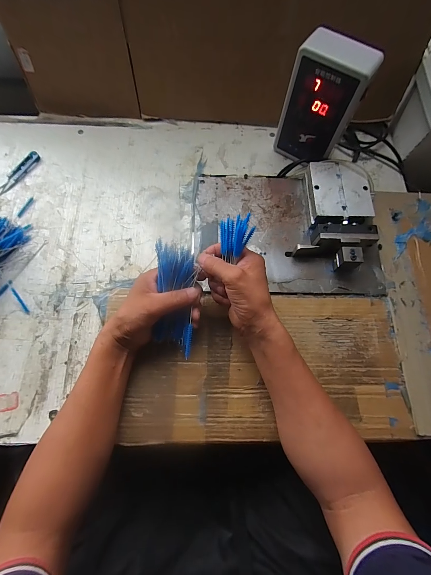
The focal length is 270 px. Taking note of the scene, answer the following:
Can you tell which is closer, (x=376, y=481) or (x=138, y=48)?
(x=376, y=481)

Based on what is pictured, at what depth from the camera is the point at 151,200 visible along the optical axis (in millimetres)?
502

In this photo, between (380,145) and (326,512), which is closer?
(326,512)

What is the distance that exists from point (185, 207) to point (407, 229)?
0.40 m

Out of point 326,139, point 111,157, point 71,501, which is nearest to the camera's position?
point 71,501

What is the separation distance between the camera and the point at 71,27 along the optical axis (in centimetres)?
47.2

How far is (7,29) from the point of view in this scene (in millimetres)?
483

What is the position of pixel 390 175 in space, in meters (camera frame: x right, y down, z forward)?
(0.346, -0.222, 0.529)

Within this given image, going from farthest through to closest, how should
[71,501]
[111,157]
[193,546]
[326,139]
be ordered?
[111,157], [326,139], [193,546], [71,501]

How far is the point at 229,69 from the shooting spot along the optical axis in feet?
1.66

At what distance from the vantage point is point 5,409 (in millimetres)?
376

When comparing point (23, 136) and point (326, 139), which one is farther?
point (23, 136)

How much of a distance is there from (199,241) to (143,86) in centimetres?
34.4

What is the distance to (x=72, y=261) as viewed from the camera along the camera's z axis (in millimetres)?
454

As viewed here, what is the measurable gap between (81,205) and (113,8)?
325 millimetres

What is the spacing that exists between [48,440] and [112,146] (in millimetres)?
519

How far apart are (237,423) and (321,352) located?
0.535 ft

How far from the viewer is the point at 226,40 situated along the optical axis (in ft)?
1.56

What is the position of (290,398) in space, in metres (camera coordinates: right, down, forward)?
(0.091, 0.135, 0.325)

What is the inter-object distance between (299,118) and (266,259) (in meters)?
0.25

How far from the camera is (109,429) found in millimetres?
347

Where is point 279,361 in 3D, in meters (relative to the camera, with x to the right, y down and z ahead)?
(0.078, 0.091, 0.327)

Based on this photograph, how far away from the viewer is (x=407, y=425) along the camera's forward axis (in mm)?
380
